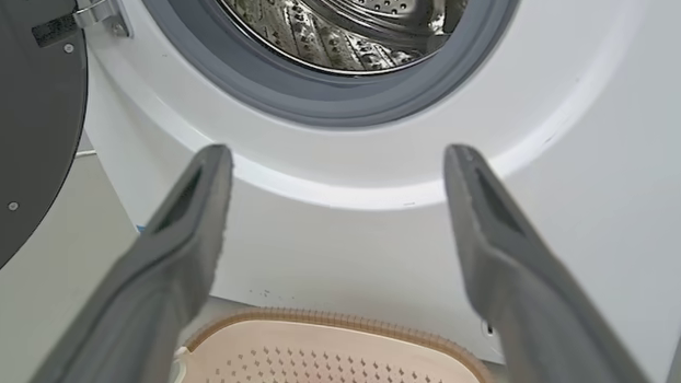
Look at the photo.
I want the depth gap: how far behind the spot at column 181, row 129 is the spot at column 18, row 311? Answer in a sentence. Behind the spot at column 181, row 129, at a greater camera distance, sits the spot at column 18, row 311, by 281 mm.
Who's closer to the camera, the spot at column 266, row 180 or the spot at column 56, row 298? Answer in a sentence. Out of the spot at column 266, row 180 and the spot at column 56, row 298, closest to the camera is the spot at column 266, row 180.
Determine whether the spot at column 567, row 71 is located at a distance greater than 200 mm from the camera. yes
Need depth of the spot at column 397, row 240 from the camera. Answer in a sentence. The estimated depth of the spot at column 397, row 240 from the camera is 531 mm.
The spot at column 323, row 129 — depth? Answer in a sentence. The camera sees the spot at column 323, row 129 at a depth of 499 mm.
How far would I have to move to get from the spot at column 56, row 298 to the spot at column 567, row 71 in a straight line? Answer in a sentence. The distance of the spot at column 56, row 298 from the spot at column 567, row 71 is about 803 mm.
